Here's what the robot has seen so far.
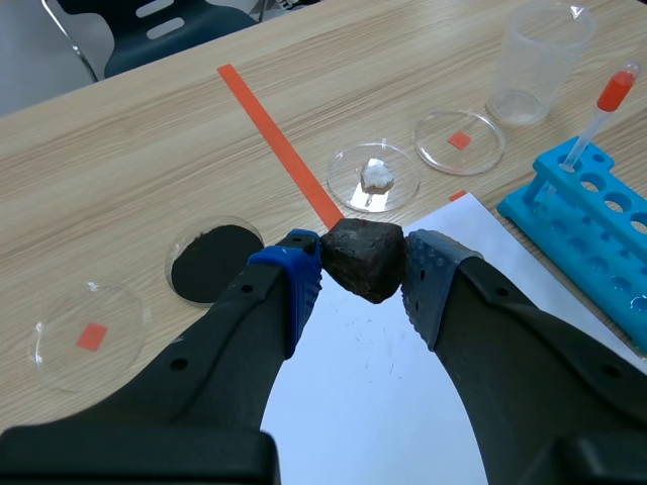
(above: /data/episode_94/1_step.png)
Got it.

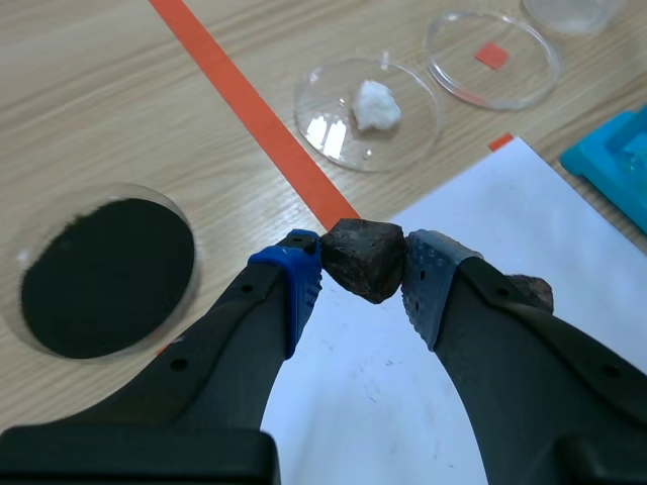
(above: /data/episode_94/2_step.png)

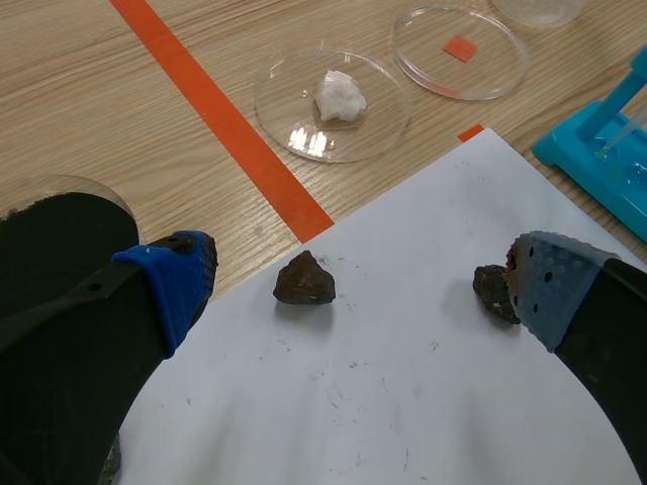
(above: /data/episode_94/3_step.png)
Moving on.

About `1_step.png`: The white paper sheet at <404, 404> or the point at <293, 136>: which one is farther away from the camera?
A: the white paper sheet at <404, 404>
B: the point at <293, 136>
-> B
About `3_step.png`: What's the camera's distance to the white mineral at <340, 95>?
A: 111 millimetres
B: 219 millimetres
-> B
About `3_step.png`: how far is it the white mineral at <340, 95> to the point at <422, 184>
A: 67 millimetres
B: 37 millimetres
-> A
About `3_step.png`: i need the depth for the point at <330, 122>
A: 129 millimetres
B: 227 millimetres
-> B
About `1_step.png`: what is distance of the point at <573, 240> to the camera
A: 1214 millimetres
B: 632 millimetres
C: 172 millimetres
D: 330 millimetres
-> D
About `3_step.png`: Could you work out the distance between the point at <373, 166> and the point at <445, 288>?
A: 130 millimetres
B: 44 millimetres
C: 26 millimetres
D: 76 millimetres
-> D
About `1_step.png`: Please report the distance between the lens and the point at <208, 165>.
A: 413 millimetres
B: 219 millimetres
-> A
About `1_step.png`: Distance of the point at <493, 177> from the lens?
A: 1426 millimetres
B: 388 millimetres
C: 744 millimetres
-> B
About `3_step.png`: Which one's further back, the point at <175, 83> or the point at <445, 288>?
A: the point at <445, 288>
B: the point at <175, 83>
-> B
